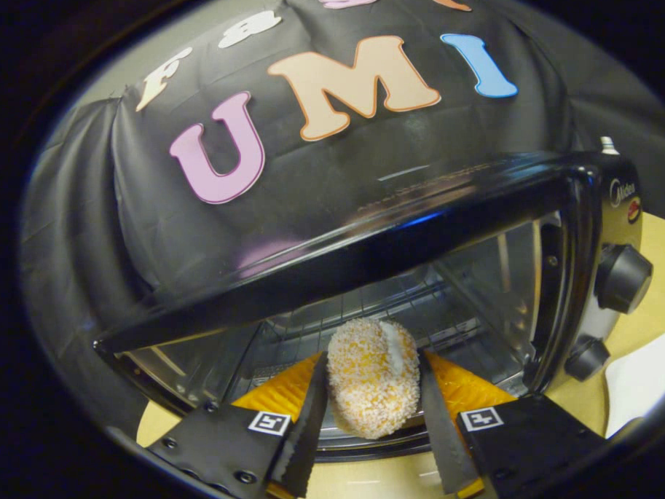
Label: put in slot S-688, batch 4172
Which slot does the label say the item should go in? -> Slot S-688
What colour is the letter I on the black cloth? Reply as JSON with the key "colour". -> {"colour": "blue"}
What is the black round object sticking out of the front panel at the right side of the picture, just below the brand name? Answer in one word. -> Knob
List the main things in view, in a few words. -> Toaster oven, gripper fingers, crumb-coated food item, colourful letters, black cloth, tabletop
Please tell me the depth of the breaded croquette located at (373, 387) as seen from the camera. Give it in mm. Digits only. -> 95
